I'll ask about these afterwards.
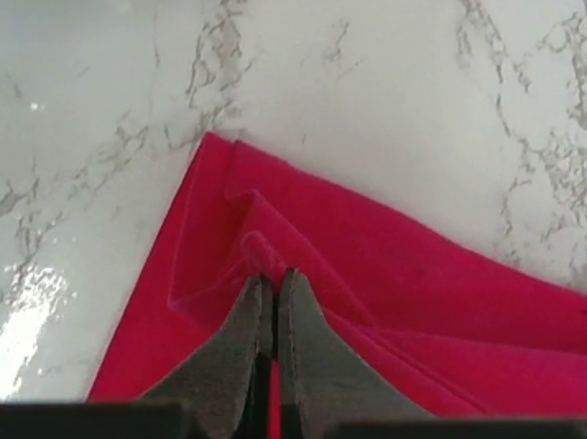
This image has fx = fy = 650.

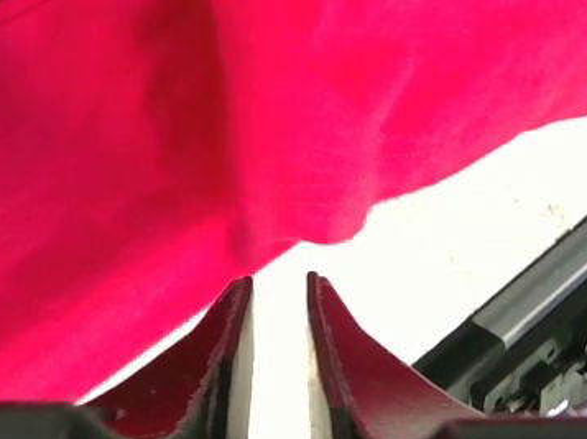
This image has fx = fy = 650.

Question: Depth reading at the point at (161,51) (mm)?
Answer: 143 mm

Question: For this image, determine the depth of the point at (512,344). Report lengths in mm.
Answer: 329 mm

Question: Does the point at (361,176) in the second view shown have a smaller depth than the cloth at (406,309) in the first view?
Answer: yep

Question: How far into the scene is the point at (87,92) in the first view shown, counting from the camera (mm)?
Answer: 225 mm

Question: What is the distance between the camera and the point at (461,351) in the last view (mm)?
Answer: 311 mm

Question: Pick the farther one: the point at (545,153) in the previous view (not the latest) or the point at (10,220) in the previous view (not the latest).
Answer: the point at (545,153) in the previous view (not the latest)

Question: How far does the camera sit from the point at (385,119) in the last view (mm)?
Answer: 176 mm

